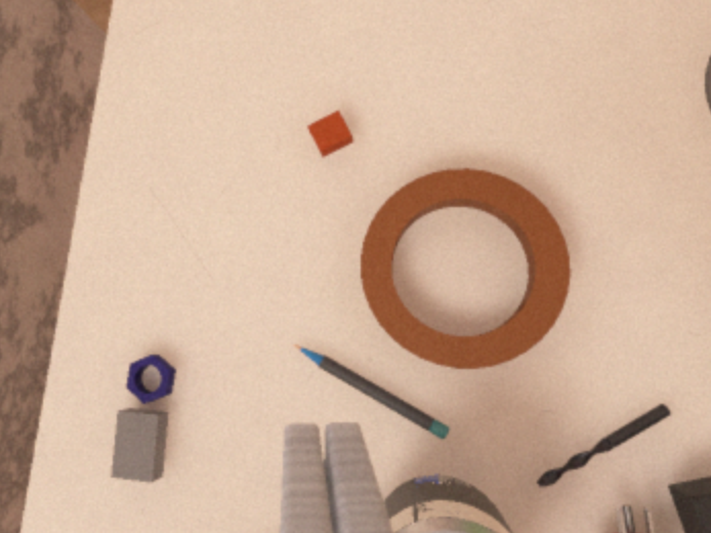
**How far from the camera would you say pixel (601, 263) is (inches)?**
Looking through the camera, pixel (601, 263) is about 16.7 inches away.

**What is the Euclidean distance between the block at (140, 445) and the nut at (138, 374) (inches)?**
The distance from the block at (140, 445) to the nut at (138, 374) is 1.7 inches.

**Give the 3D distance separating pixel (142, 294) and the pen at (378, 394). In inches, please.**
The straight-line distance between pixel (142, 294) and the pen at (378, 394) is 6.2 inches.

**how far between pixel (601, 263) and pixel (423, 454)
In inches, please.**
Measured point to point, pixel (601, 263) and pixel (423, 454) are 5.8 inches apart.

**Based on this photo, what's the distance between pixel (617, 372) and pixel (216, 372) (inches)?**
The estimated distance from pixel (216, 372) to pixel (617, 372) is 8.9 inches.

